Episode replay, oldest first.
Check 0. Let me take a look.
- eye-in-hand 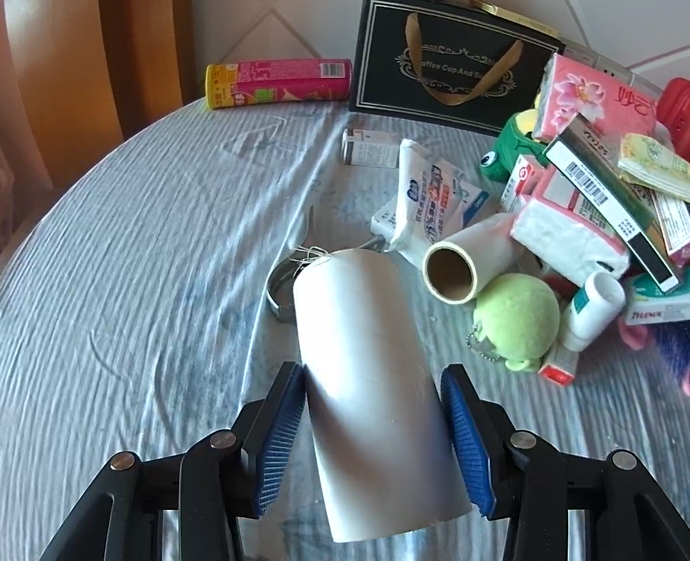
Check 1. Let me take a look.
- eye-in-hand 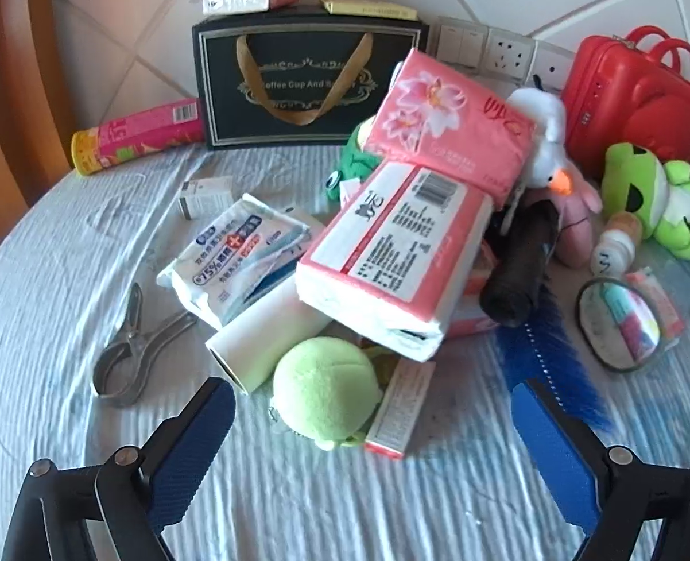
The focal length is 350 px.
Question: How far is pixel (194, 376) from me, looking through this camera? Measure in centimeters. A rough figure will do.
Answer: 25

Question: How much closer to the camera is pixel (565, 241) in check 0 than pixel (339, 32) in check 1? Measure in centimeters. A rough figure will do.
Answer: 11

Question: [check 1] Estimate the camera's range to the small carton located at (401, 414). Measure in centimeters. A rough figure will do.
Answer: 22

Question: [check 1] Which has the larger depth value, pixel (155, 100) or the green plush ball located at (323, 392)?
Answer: pixel (155, 100)

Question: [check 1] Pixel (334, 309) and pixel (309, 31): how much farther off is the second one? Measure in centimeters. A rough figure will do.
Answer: 11

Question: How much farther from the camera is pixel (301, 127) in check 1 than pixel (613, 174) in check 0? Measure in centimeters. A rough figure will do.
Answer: 24

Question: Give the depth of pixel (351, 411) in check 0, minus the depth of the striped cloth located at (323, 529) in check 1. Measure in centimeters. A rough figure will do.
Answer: -8

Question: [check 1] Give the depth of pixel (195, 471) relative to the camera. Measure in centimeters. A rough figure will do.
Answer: 8

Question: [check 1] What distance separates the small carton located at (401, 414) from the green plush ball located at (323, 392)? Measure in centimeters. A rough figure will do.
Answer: 6

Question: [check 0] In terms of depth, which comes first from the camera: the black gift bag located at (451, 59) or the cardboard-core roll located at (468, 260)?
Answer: cardboard-core roll

